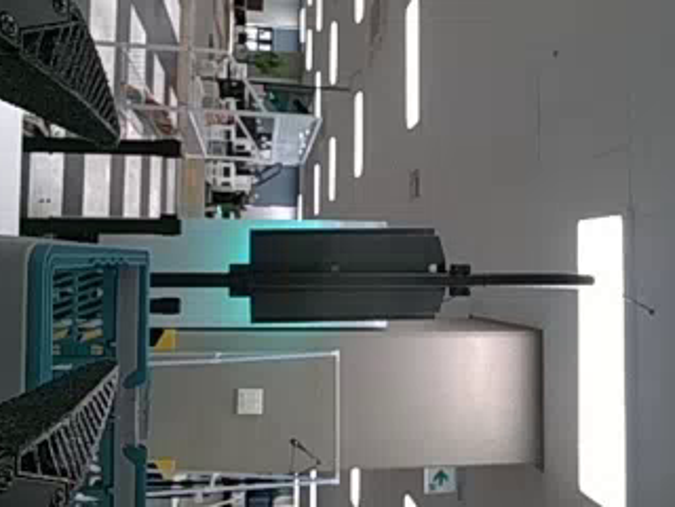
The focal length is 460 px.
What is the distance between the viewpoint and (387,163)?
5.120m

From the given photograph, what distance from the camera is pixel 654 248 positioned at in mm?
1883

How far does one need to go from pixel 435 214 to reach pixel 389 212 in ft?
3.684

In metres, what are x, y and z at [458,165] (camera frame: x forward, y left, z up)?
(3.535, -0.905, 0.661)

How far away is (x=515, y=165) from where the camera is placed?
2.833 metres

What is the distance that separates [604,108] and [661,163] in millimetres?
435

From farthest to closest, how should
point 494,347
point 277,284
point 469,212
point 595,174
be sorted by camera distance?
1. point 469,212
2. point 494,347
3. point 595,174
4. point 277,284

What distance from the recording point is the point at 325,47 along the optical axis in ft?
20.723

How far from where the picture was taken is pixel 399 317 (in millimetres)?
1775

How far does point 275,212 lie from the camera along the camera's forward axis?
6.003 metres

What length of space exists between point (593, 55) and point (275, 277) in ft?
6.204

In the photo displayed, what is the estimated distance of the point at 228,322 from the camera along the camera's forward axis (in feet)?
7.419

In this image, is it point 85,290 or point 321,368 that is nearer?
point 85,290

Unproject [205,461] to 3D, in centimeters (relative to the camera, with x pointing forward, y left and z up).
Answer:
(219.3, 65.0, -102.3)

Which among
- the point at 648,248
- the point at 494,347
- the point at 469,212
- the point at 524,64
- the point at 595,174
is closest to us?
the point at 648,248

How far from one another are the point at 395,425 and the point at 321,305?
3.447ft

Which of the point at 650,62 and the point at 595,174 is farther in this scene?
the point at 595,174

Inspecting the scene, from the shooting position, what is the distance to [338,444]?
7.279 ft

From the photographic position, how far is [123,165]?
3.701 meters

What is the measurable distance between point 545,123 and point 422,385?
1.562 m

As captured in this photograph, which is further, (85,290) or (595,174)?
(595,174)

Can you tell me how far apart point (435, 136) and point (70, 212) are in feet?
9.498

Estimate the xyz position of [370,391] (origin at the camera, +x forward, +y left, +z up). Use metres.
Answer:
(2.346, -0.161, -0.703)
